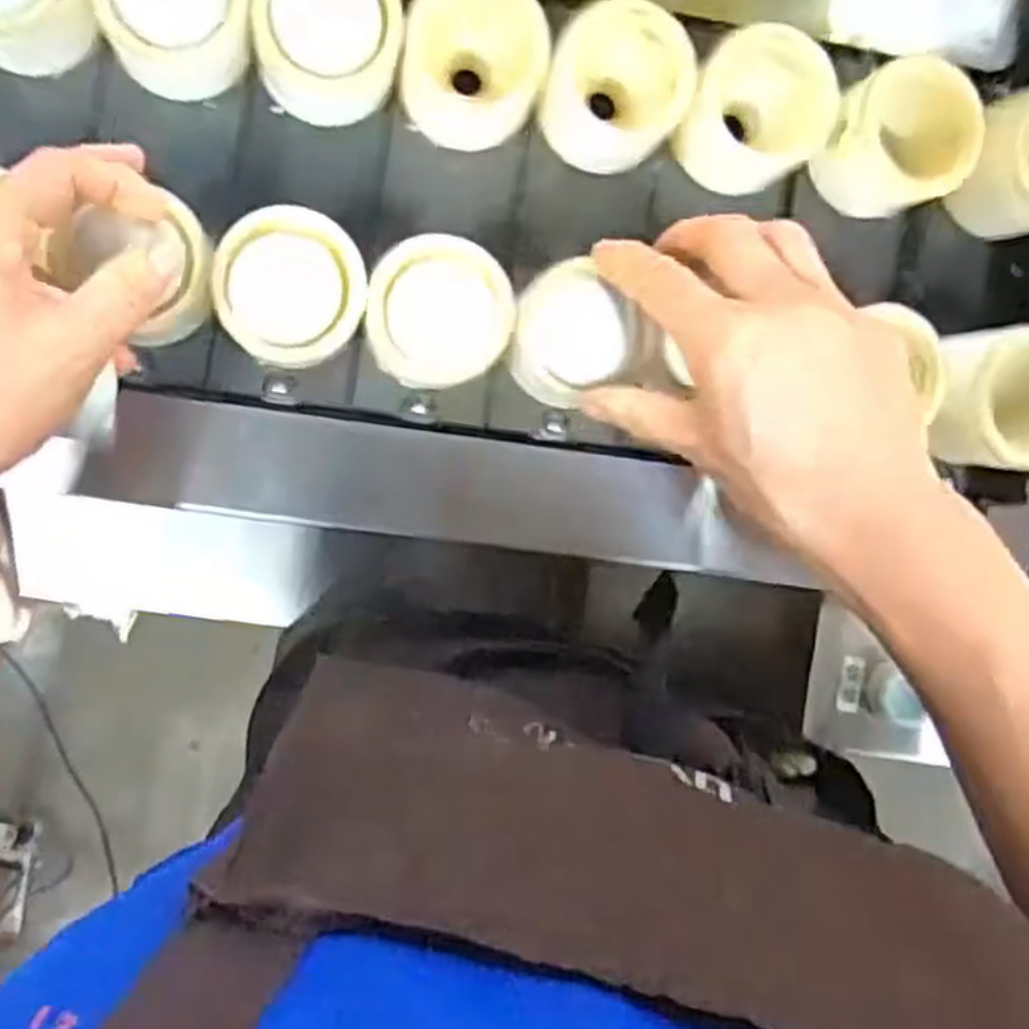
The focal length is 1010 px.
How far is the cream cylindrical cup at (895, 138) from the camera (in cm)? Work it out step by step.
Edges: (809, 162), (977, 161)
Actual size ~ 7.5 cm
Size in the image = sqrt((977 - 809)**2 + (162 - 161)**2) = 168 px
Depth = focal length * actual size / size in the image = 1010 * 7.5 / 168 = 45.1 cm
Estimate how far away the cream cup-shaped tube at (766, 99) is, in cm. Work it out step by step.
Edges: (796, 28), (728, 196)
Actual size ~ 7.9 cm
Size in the image = sqrt((796 - 728)**2 + (196 - 28)**2) = 181 px
Depth = focal length * actual size / size in the image = 1010 * 7.9 / 181 = 44.1 cm
